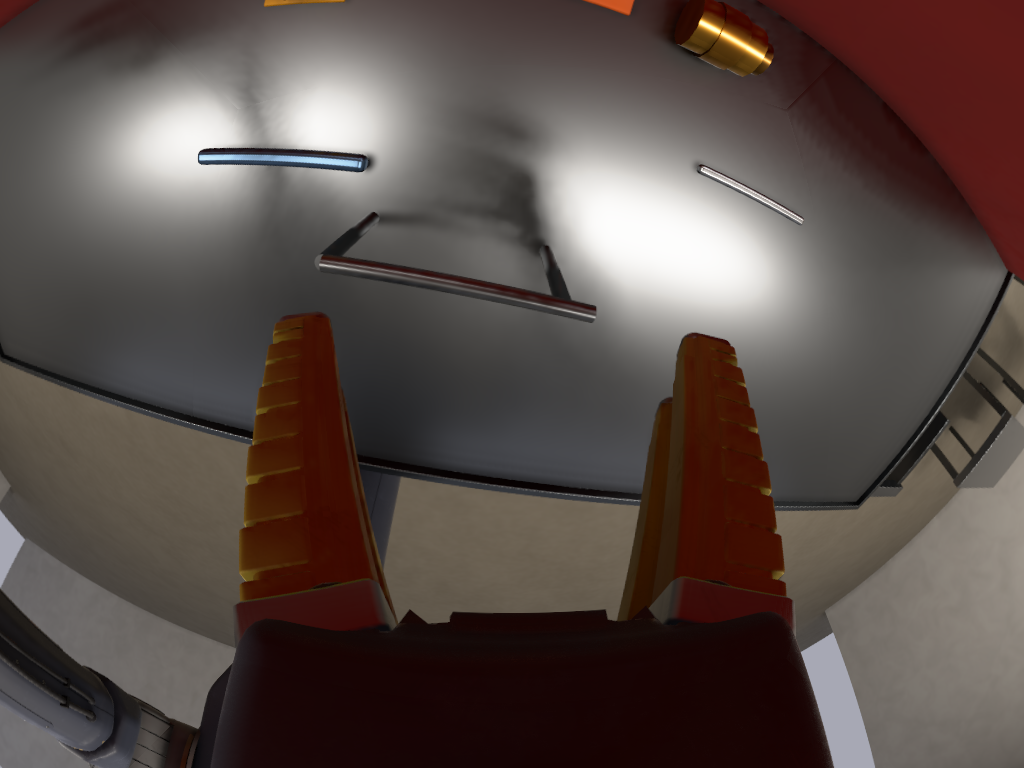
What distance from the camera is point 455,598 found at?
8.422 feet

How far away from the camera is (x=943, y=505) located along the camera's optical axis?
9.052 feet

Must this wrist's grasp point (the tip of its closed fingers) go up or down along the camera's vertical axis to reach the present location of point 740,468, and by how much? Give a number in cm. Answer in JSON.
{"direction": "down", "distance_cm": 2.5}

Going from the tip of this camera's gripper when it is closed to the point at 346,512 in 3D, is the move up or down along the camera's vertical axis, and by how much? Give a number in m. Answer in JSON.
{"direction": "down", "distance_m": 0.029}

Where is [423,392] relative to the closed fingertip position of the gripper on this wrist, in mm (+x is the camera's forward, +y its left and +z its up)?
(301, 97, -15)

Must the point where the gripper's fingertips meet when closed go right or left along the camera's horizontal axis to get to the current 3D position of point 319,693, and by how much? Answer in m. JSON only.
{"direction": "left", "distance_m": 0.023}

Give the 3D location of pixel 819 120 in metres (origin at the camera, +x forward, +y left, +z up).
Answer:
(0.261, -0.306, 0.263)

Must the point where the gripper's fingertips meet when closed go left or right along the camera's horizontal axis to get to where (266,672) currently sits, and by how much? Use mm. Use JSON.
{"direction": "left", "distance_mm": 31}

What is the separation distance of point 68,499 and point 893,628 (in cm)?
966.2

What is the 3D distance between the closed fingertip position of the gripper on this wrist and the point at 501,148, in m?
0.244

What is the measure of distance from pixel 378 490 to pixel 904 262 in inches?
36.51

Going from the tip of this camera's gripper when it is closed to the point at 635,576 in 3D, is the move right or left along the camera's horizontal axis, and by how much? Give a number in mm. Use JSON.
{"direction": "right", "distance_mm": 33}

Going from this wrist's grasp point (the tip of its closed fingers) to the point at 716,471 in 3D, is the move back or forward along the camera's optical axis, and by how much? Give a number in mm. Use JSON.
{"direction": "back", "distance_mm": 65}

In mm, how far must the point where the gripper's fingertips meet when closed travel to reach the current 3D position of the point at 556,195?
241

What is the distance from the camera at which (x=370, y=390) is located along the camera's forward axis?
443 mm

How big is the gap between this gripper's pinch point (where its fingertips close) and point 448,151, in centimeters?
24.7

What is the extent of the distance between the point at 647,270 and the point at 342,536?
0.370m

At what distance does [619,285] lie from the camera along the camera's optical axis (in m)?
0.377

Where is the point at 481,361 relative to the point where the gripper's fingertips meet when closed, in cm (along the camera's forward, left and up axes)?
(27.8, 3.0, 1.8)

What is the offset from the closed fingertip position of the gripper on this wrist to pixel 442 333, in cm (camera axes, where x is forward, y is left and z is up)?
(25.7, 6.8, 4.6)
